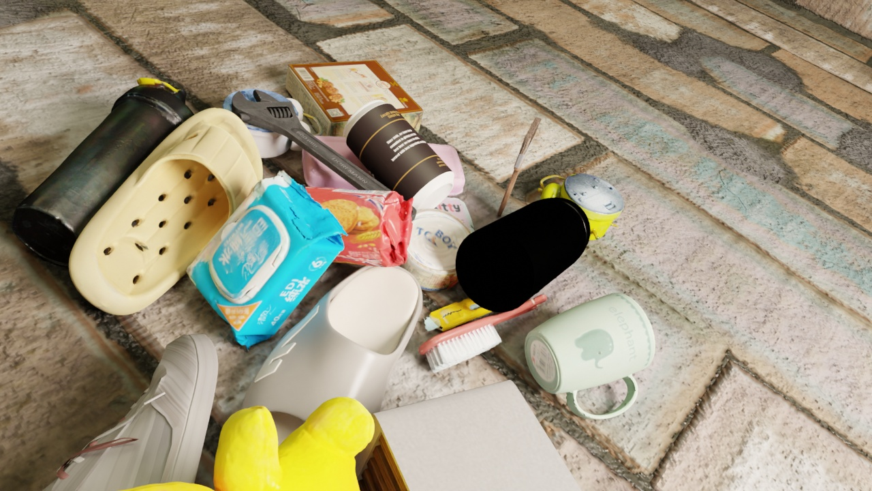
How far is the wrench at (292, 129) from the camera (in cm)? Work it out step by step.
Opposite edges: (231, 97), (389, 189)
Real size parallel to the image plane ≈ 20.4 cm
Apparent size = √((389 - 231)² + (189 - 97)²) = 183 px
Focal length ≈ 630 px
Depth = focal length × real size / apparent size = 630 × 20.4 / 183 = 70.2 cm
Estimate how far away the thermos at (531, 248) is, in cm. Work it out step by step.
Opposite edges: (462, 288), (587, 217)
Real size parallel to the image plane ≈ 15.8 cm
Apparent size = √((587 - 462)² + (288 - 217)²) = 144 px
Depth = focal length × real size / apparent size = 630 × 15.8 / 144 = 69.1 cm
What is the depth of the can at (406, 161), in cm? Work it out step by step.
Opposite edges: (356, 111), (441, 202)
Real size parallel to the image plane ≈ 14.3 cm
Apparent size = √((441 - 356)² + (202 - 111)²) = 125 px
Depth = focal length × real size / apparent size = 630 × 14.3 / 125 = 72.1 cm
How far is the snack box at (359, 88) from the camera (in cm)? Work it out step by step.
Opposite edges: (289, 65), (420, 125)
Real size parallel to the image plane ≈ 20.2 cm
Apparent size = √((420 - 289)² + (125 - 65)²) = 144 px
Depth = focal length × real size / apparent size = 630 × 20.2 / 144 = 88.4 cm
